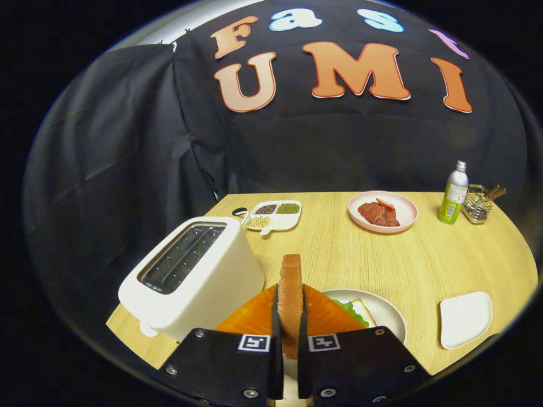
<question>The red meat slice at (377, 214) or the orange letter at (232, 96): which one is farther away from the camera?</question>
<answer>The orange letter</answer>
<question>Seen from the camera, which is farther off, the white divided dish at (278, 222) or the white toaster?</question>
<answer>The white divided dish</answer>
